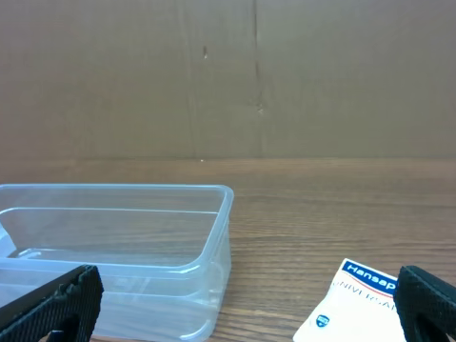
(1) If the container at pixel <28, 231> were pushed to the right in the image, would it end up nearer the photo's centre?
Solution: yes
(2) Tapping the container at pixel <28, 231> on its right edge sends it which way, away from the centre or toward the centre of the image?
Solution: away from the centre
